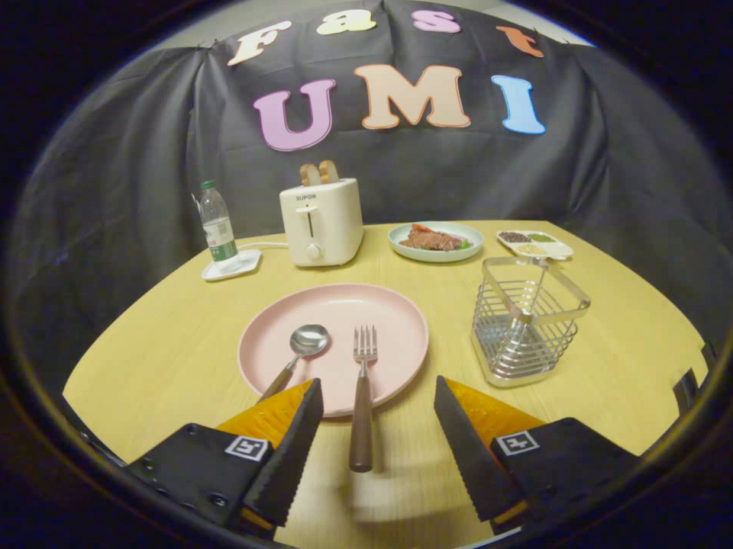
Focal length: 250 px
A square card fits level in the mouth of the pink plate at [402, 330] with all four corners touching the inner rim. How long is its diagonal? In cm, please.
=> 20
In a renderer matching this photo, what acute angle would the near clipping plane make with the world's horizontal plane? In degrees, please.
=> 61
